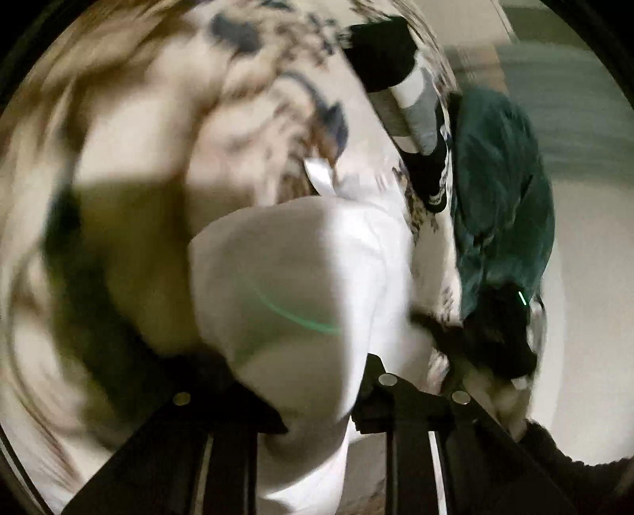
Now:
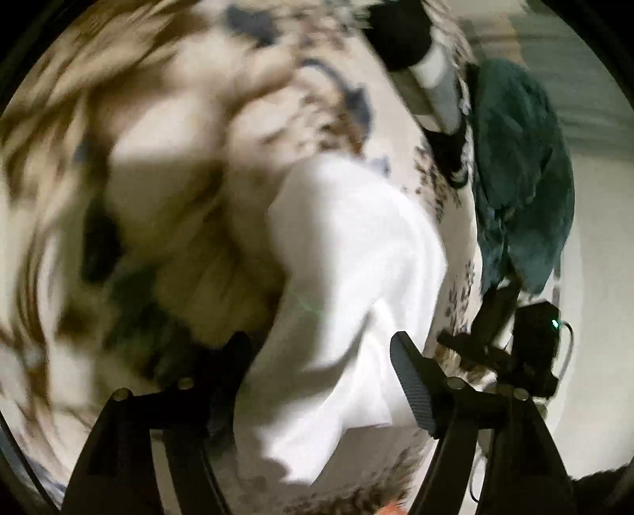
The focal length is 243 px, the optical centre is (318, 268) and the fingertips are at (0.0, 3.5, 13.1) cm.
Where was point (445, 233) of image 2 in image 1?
[420, 258]
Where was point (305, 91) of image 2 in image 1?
[280, 102]
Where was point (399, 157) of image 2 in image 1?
[373, 176]
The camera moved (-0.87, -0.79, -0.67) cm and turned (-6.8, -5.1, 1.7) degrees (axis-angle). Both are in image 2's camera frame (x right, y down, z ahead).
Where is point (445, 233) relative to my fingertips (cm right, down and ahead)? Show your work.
Match in image 1: (420, 258)
Lens distortion: too large to triangulate
Depth by eye ≈ 30.2 cm
Right of the camera ≈ 17.6 cm
Down from the camera ≈ -4.9 cm
Offset = (right, down, depth) − fingertips = (17.6, -4.9, 30.2) − (0.0, 3.5, 13.1) = (17.6, -8.4, 17.1) cm
Would closing now pinch that exact spot? no
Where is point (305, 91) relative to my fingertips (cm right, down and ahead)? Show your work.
Match in image 1: (280, 102)
Lens distortion: too large to triangulate
Depth by eye ≈ 11.8 cm
Right of the camera ≈ -0.8 cm
Down from the camera ≈ -10.7 cm
Offset = (right, down, depth) − fingertips = (-0.8, -10.7, 11.8) − (0.0, 3.5, 13.1) = (-0.8, -14.2, -1.3) cm
Would closing now pinch that exact spot? no
